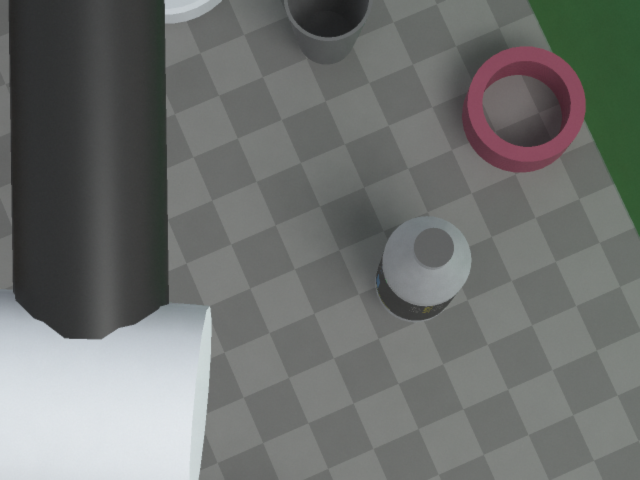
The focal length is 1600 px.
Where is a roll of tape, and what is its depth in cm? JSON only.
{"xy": [539, 70], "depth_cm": 139.5}
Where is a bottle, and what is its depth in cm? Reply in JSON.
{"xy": [422, 268], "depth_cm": 121.0}
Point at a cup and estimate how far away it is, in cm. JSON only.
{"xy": [327, 25], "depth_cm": 142.3}
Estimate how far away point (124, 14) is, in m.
0.80
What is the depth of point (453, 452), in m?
1.37
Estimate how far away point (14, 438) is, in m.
0.78
